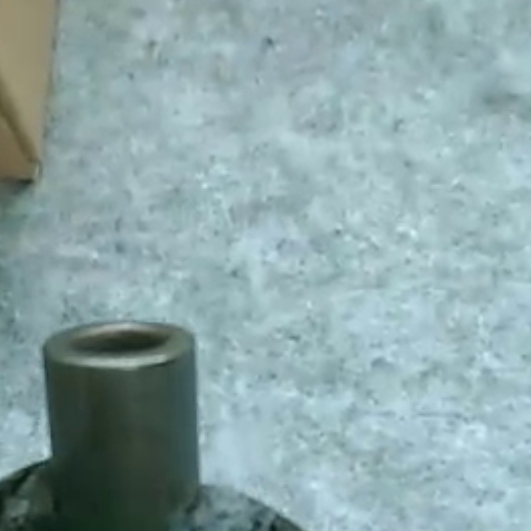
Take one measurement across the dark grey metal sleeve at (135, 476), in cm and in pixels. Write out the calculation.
Real size ≈ 1.9 cm
Edge pixels: (47, 478), (197, 476)
Size in the image = √((197 - 47)² + (478 - 476)²) = 150 px
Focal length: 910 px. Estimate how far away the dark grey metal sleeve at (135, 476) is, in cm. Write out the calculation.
Distance from the camera = focal length × real size / size in the image = 910 × 1.9 / 150 = 11.5 cm
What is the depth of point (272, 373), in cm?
17.7
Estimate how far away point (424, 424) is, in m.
0.172
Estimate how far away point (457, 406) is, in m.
0.172
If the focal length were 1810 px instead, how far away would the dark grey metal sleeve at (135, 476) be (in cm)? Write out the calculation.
Distance from the camera = focal length × real size / size in the image = 1810 × 1.9 / 150 = 22.9 cm
